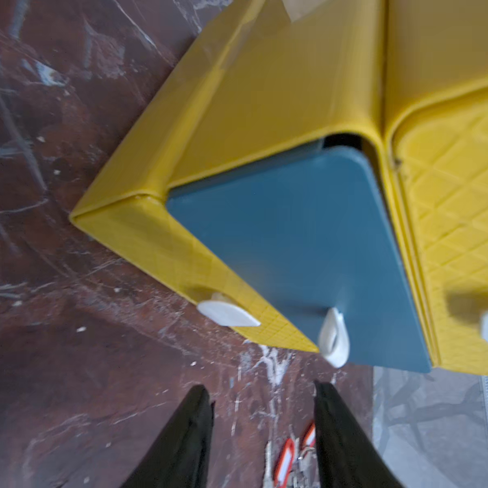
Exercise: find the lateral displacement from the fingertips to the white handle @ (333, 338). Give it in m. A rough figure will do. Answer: right: 0.03 m
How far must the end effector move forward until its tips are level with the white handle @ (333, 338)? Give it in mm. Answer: ~32 mm
